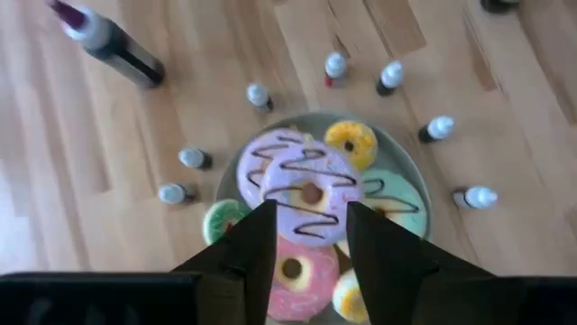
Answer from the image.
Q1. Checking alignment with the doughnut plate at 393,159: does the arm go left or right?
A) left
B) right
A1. B)

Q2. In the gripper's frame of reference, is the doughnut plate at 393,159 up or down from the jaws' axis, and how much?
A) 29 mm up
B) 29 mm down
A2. B)

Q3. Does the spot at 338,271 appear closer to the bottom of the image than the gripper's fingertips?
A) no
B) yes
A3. B)

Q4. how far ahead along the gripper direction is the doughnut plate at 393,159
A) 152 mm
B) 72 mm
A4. A)

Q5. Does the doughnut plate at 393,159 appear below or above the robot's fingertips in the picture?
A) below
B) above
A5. B)

